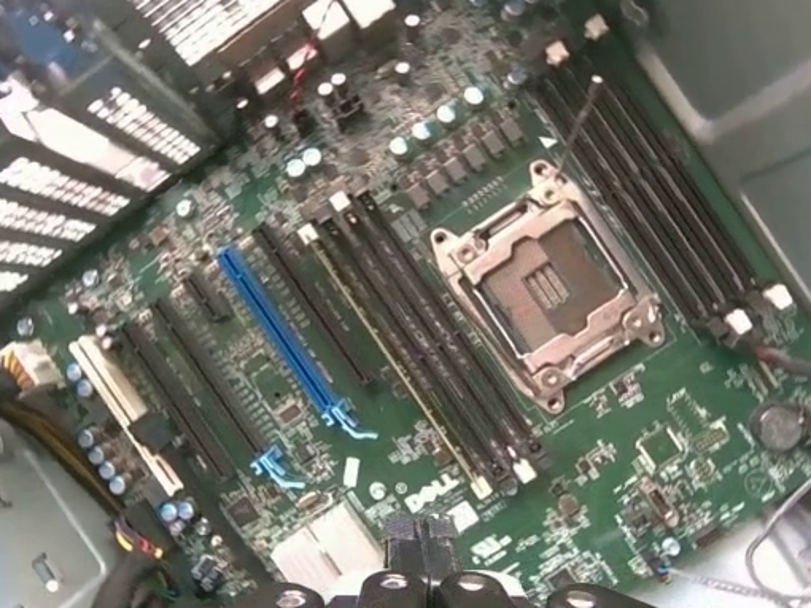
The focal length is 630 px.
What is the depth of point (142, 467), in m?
0.31
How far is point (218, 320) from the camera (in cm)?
29.9
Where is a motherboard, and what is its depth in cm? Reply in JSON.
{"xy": [468, 292], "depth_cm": 29.3}
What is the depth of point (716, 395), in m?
0.29
